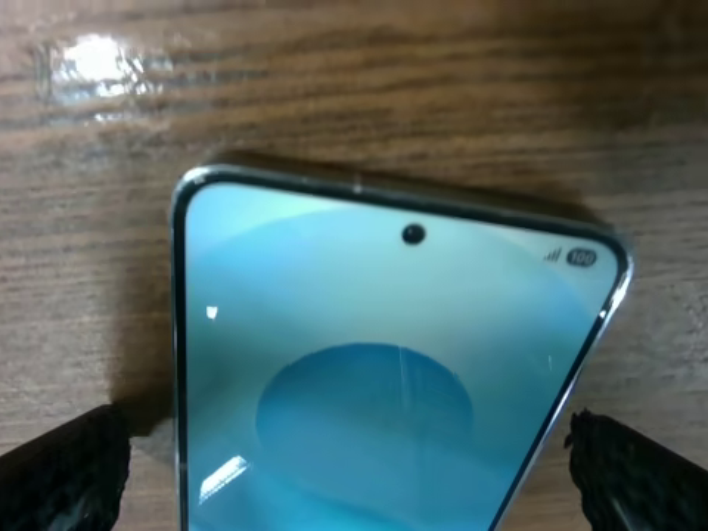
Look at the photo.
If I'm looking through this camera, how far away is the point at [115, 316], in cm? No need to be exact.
The camera is 9 cm from the point at [115, 316].
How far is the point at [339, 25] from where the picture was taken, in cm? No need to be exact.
Maybe 6 cm.
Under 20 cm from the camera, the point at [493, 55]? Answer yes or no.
Yes
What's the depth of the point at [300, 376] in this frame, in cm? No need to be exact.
9 cm.
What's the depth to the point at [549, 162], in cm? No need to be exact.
It's roughly 7 cm from the lens.
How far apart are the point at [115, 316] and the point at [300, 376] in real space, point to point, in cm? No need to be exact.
Just about 3 cm.
